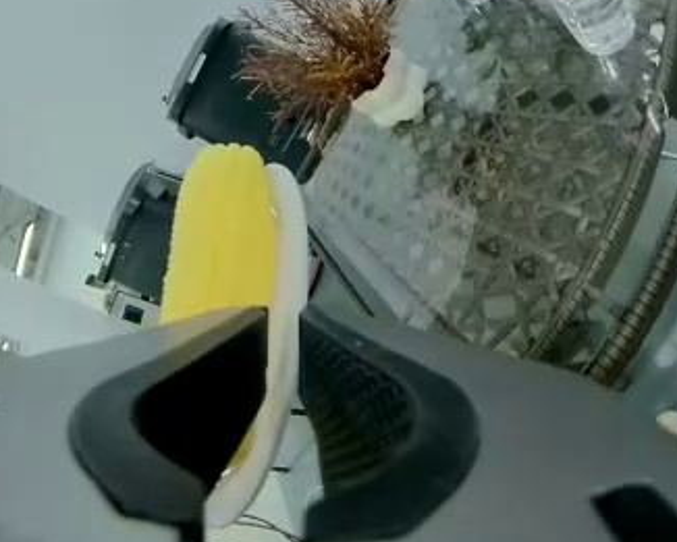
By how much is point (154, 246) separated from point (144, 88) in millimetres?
951

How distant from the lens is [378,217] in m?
0.44

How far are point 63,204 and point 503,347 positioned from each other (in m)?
2.44

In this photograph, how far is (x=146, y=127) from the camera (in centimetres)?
149.0

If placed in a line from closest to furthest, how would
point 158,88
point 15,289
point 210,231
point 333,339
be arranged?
point 333,339 → point 210,231 → point 15,289 → point 158,88

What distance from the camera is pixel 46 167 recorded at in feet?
4.76

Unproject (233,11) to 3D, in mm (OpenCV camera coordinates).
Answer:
(-555, -1391, 1245)

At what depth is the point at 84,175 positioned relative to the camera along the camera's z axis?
1554mm

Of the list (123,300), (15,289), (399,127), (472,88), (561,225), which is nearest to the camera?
(561,225)

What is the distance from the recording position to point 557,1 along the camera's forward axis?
18.0 centimetres

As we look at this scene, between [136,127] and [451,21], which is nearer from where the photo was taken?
[451,21]

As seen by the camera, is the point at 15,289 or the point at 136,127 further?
the point at 136,127

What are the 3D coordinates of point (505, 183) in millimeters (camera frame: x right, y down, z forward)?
(172, -78, 300)

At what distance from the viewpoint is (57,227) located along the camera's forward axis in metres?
3.04

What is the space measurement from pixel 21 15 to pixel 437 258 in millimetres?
2397

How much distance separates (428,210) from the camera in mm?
377

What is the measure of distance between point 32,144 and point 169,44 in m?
1.16

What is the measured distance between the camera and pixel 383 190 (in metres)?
0.45

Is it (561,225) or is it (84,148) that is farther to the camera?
(84,148)

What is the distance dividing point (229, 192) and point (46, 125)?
2232 millimetres

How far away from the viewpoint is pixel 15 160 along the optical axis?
135.1 centimetres

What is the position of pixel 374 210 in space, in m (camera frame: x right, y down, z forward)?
(0.054, -0.085, 0.456)

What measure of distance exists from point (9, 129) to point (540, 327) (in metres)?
2.58
